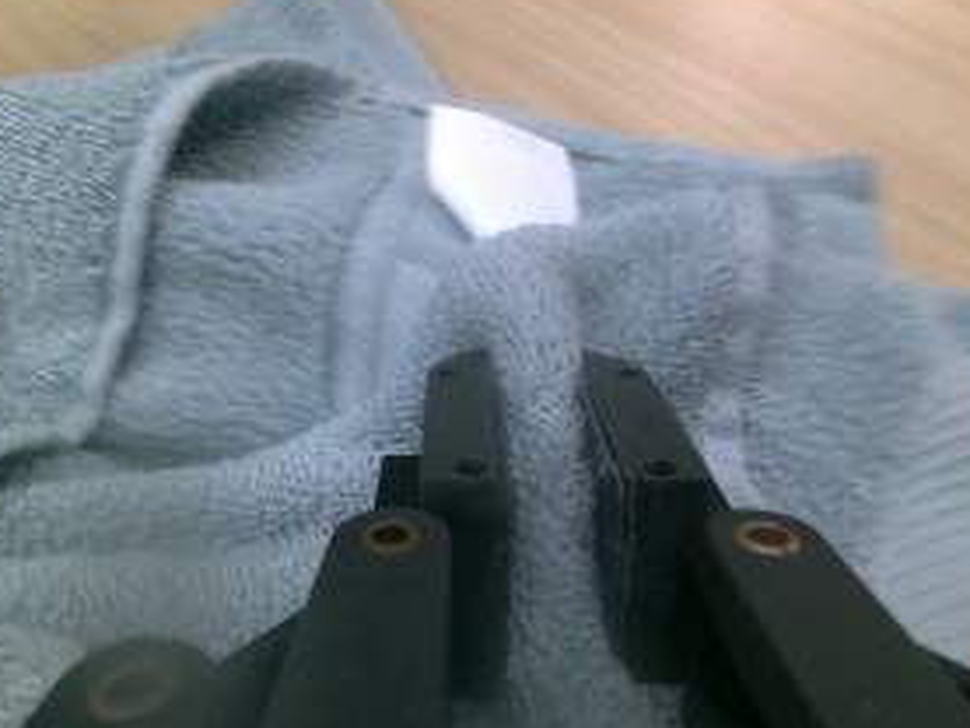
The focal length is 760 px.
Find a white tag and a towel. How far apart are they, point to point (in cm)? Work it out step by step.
White tag: pixel (499, 169), depth ≈ 16.6 cm
Towel: pixel (54, 481), depth ≈ 12.3 cm
Gap in the image plane ≈ 9.7 cm
Depth gap = 16.6 - 12.3 = 4.3 cm
Straight-line distance = √(gap in the image plane² + depth gap²) = √(9.7² + 4.3²) = 10.6 cm
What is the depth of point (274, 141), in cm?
17.0
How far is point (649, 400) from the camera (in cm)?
9.0
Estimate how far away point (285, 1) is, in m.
0.206
